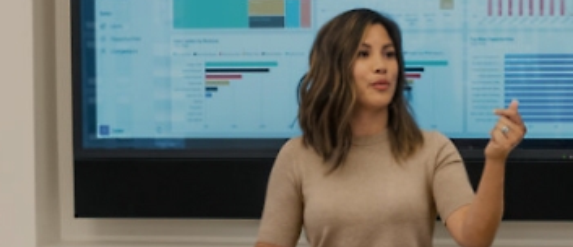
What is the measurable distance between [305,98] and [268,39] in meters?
1.56

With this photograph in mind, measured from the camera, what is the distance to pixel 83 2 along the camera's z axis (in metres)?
4.69

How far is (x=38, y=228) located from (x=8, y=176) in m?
0.23

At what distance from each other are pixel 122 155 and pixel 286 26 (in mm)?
819

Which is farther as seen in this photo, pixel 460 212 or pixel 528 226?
pixel 528 226

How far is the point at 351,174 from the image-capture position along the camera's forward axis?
2.94 metres

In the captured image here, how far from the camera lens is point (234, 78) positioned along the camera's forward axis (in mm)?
4638

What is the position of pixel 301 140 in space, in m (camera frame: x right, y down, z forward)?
(0.04, 0.04, 3.07)

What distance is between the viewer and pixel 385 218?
9.36ft

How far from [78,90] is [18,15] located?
0.37 metres

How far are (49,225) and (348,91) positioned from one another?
7.34 ft

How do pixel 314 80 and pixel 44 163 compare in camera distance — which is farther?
pixel 44 163

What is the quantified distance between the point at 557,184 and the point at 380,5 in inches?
37.5

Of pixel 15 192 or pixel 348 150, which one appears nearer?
pixel 348 150

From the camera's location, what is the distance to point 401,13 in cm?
451

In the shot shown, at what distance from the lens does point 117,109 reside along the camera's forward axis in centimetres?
472

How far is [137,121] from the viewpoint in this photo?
4.70 meters

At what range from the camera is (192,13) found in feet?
15.3

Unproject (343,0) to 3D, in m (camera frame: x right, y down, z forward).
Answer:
(0.22, -0.47, 4.54)

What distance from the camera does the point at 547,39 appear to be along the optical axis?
442 cm

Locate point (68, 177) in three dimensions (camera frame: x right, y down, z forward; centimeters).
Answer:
(-89, 22, 491)
